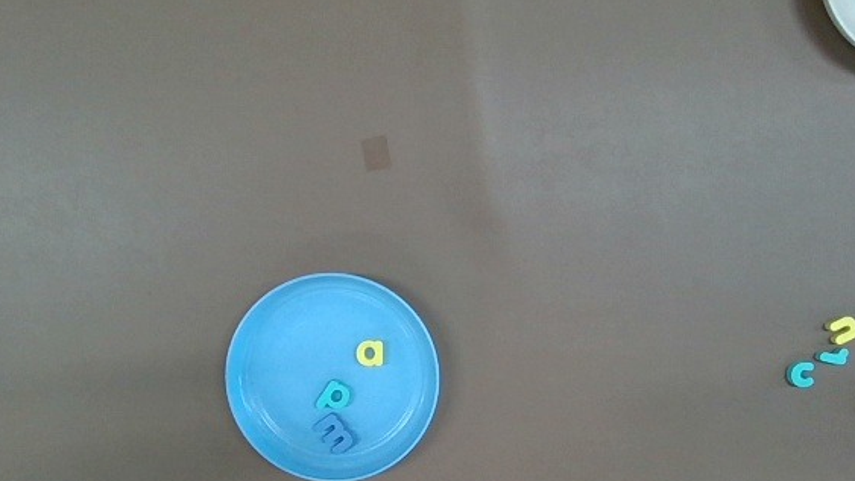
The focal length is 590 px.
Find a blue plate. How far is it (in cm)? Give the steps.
Location: (330, 414)
Edges: (227, 377), (438, 377)
Span in the image = 438 − 227 = 211 px
True span ≈ 19.6 cm
Distance = focal length × true span ÷ span in the image = 590 × 19.6 ÷ 211 = 54.8 cm
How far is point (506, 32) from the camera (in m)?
0.530
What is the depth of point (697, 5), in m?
0.527
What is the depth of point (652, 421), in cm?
57.2
